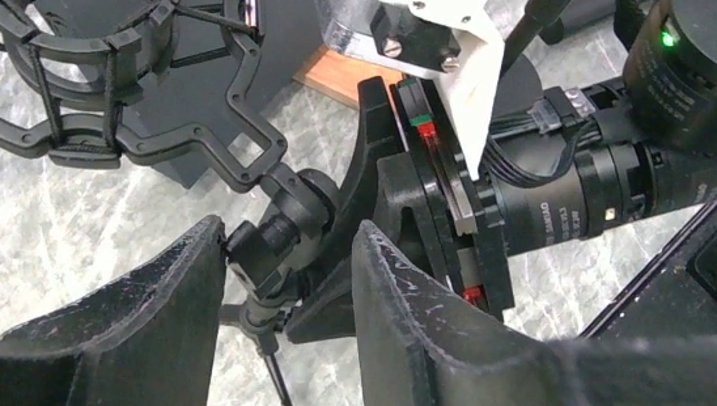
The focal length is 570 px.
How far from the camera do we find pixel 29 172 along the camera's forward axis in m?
0.402

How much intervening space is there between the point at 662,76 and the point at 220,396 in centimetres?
32.7

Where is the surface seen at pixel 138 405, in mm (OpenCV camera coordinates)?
(-28, 26, 72)

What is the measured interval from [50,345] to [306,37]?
15.77 inches

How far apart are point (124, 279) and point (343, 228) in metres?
0.155

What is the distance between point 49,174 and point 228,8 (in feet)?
1.041

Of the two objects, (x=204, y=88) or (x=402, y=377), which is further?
(x=204, y=88)

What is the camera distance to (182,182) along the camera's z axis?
0.386 metres

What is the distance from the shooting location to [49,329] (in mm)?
74

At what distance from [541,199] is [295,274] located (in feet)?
0.390

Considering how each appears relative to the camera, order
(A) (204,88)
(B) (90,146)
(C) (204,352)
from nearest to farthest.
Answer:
(C) (204,352) < (B) (90,146) < (A) (204,88)

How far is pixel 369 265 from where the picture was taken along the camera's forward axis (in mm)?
110

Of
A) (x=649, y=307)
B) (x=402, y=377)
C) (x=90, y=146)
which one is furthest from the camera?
(x=649, y=307)

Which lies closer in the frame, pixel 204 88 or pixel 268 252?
pixel 268 252

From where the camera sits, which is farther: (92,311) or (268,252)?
(268,252)

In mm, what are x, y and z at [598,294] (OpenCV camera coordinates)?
(190, 71, 471)

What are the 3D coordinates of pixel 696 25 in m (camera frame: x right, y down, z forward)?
(0.085, -0.045, 0.145)

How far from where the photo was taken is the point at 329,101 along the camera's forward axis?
47.8cm

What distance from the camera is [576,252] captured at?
48.0cm

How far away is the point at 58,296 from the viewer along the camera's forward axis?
0.379 metres

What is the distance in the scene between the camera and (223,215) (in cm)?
42.5

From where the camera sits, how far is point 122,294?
9.1 cm

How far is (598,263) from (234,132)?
0.312 metres
